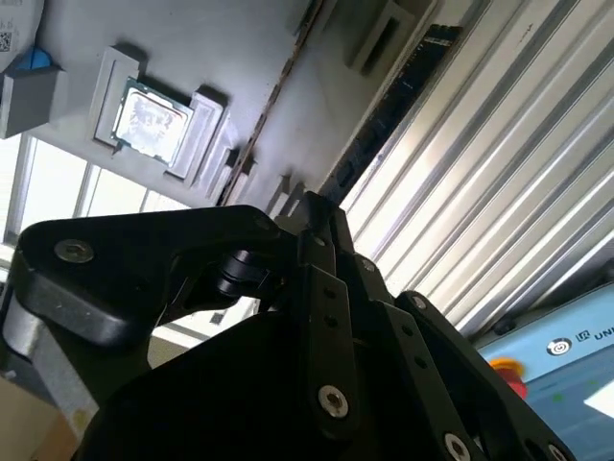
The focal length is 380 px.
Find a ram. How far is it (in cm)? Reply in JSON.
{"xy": [384, 114], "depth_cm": 14.1}
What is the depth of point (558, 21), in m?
0.20
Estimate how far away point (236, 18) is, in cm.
19.4
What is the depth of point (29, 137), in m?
0.23
